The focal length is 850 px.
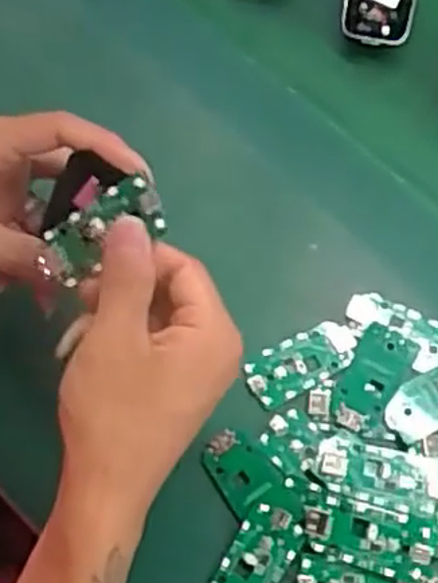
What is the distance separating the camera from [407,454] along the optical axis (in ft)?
1.512

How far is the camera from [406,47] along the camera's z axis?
557 mm

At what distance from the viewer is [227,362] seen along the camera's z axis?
0.354 m

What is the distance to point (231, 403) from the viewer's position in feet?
1.556

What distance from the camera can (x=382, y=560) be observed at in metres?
0.436

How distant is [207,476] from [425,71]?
0.293m

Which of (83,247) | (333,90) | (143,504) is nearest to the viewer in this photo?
(143,504)

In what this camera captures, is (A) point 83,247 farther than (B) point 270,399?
No

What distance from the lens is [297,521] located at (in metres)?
0.447

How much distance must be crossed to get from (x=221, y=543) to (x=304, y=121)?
0.879 ft

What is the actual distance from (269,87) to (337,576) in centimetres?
30.6

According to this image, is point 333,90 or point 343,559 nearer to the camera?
point 343,559

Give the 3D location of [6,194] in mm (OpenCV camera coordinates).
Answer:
(-110, -50, 435)

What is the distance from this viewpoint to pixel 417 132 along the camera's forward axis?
53.8 centimetres

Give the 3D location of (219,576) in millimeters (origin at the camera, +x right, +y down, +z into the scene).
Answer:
(0, 152, 445)

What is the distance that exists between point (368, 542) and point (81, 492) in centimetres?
17.1

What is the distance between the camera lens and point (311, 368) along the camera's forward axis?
48.0cm

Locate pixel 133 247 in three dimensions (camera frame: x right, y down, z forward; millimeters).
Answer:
(-37, -19, 367)

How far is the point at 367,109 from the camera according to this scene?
1.788 feet

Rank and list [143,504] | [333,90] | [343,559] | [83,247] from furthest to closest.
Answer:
[333,90] → [343,559] → [83,247] → [143,504]

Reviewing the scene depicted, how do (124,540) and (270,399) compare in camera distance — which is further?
(270,399)

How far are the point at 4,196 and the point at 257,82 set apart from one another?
0.663 ft
